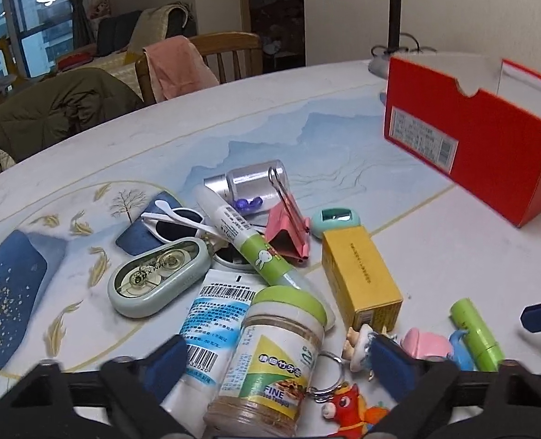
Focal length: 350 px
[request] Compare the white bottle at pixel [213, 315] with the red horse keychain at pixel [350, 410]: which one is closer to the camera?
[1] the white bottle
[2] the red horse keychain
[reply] [2] the red horse keychain
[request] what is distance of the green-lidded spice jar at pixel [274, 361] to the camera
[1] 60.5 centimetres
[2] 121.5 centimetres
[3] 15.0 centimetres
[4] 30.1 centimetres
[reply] [3] 15.0 centimetres
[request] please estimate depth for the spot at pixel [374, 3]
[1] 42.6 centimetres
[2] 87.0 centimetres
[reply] [2] 87.0 centimetres
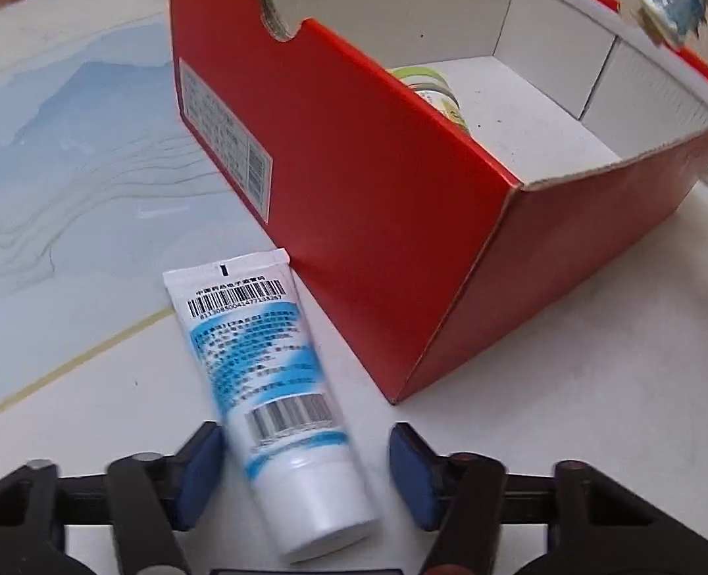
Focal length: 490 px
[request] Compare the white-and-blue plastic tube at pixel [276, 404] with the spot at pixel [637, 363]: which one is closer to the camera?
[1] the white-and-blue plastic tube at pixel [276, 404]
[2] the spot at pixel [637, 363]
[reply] [1] the white-and-blue plastic tube at pixel [276, 404]
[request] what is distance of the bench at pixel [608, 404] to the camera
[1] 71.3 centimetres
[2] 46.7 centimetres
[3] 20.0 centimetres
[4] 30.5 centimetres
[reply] [3] 20.0 centimetres
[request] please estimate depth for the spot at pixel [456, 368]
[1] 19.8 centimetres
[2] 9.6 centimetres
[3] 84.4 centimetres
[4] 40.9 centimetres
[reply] [1] 19.8 centimetres
